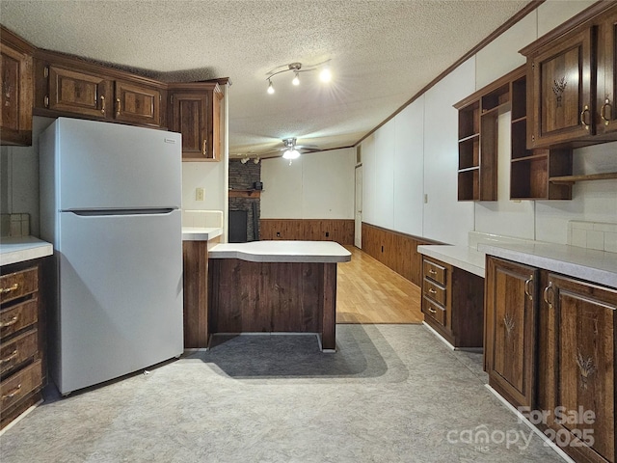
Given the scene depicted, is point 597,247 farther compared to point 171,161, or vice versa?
point 171,161

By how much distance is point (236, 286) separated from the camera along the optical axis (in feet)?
10.7

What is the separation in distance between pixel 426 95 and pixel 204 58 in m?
2.94

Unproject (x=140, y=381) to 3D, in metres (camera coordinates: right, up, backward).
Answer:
(-1.09, -0.97, -2.45)

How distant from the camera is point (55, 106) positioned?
2.69 m

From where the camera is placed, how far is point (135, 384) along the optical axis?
2404 millimetres

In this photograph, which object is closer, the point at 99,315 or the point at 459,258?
the point at 99,315

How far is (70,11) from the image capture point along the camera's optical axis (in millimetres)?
2289

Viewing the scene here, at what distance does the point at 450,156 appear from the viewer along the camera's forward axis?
4.20 meters

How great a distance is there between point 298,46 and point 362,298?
291 centimetres

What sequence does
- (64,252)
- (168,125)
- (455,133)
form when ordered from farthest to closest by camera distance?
(455,133), (168,125), (64,252)

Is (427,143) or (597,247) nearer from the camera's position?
(597,247)

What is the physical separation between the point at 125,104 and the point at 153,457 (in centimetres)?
256

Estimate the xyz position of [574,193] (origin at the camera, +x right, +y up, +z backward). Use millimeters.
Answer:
(1694, 243, -2406)

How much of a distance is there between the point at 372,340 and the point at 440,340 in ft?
1.90

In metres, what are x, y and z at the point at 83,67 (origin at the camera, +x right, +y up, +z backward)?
(-1.68, 1.22, -2.81)

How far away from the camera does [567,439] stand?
64.7 inches

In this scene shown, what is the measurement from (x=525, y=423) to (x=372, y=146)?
666 cm

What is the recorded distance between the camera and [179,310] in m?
2.75

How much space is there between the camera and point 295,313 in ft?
11.0

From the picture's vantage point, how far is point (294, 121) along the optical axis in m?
6.21

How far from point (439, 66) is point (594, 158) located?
2.25m

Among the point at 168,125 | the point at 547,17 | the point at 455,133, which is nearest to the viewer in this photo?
the point at 547,17
